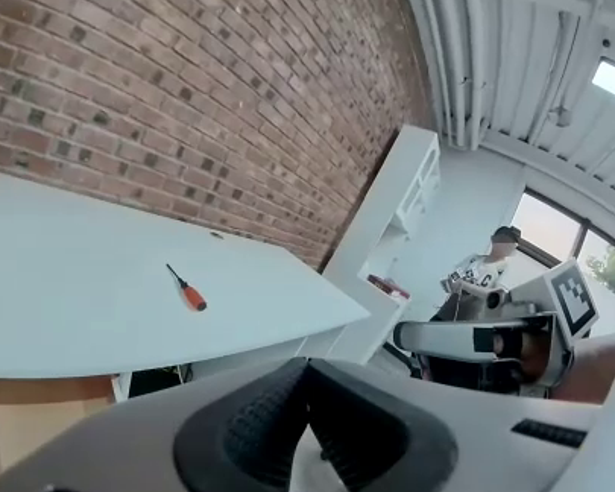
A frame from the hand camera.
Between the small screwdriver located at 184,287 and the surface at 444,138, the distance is 3.376 m.
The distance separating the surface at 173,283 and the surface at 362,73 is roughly 1.395 m.
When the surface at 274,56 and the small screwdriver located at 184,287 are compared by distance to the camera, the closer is the small screwdriver located at 184,287.
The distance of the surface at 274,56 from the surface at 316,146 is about 0.494 m.
